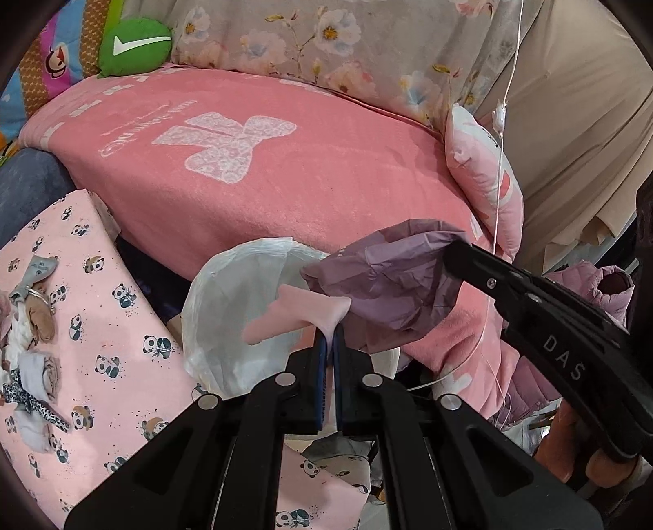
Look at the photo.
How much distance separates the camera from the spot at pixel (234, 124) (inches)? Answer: The spot at pixel (234, 124) sits about 16.7in away.
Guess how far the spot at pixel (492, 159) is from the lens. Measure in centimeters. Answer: Around 47.2cm.
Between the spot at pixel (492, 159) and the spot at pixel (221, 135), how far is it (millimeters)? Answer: About 594mm apart.
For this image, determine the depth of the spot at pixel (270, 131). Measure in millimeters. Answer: 442mm, roughly.
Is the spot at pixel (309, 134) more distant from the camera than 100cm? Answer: no
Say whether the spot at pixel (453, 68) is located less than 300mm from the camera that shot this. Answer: no
